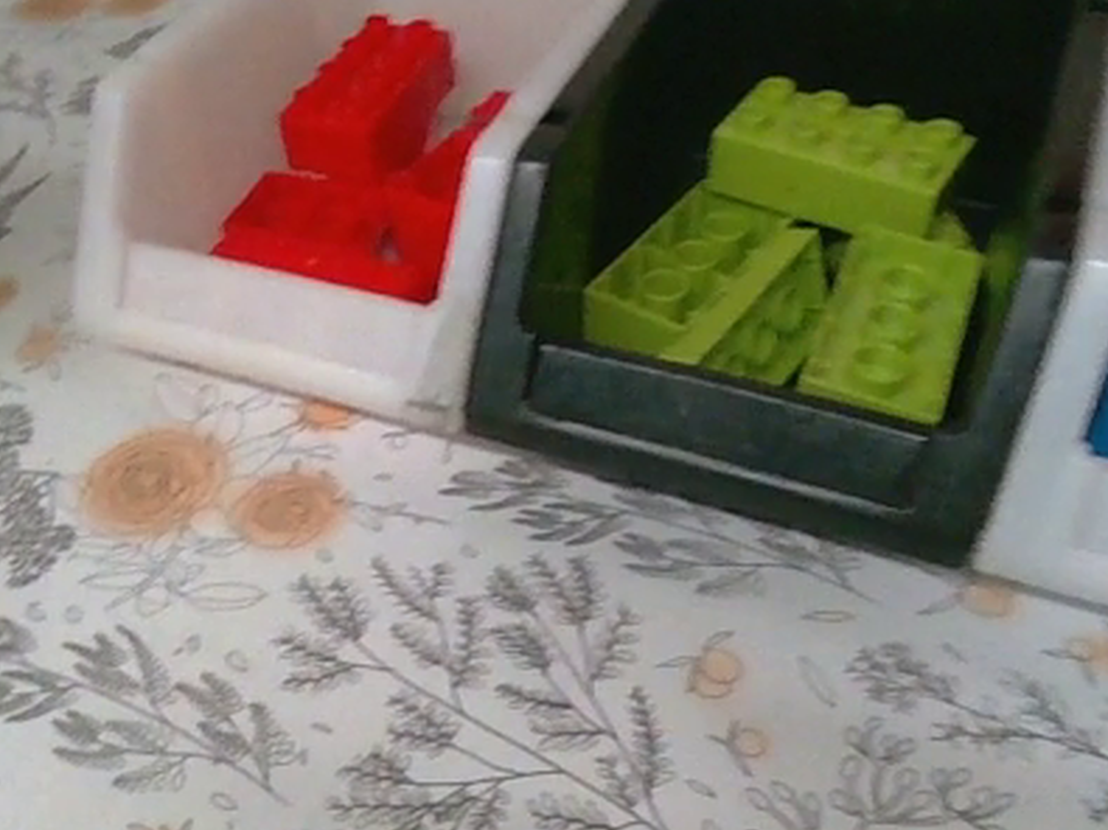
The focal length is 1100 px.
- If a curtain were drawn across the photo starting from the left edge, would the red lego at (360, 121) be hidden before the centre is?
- Yes.
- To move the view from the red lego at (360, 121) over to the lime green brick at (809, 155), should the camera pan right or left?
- Right.
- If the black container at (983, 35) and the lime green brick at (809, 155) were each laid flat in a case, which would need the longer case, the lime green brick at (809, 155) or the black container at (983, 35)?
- The black container.
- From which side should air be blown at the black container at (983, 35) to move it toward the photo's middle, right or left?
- Right.
